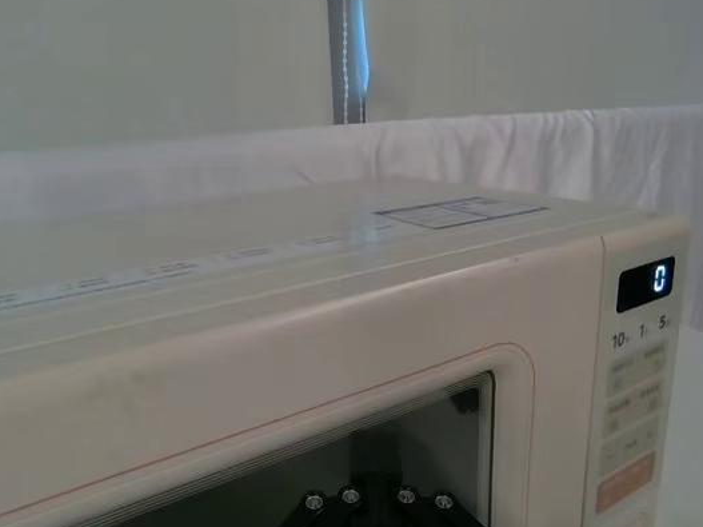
**Question:** Is pixel (239, 180) farther from the camera than pixel (576, 67)? Answer yes or no.
**Answer:** No.

**Question:** How far from the camera would you say pixel (238, 230) is? Spell it out.
**Answer:** Three hundred twenty-three millimetres.

**Question:** Which object has the greater depth, pixel (268, 40) or pixel (142, 522)?
**Answer:** Pixel (268, 40).

**Question:** Quick one: pixel (558, 364) or pixel (602, 508), which is farther out from the camera?
**Answer:** Pixel (602, 508).

**Question:** Can you measure pixel (268, 40) to pixel (558, 364)? Spell it out.
**Answer:** Six hundred fifty-four millimetres.

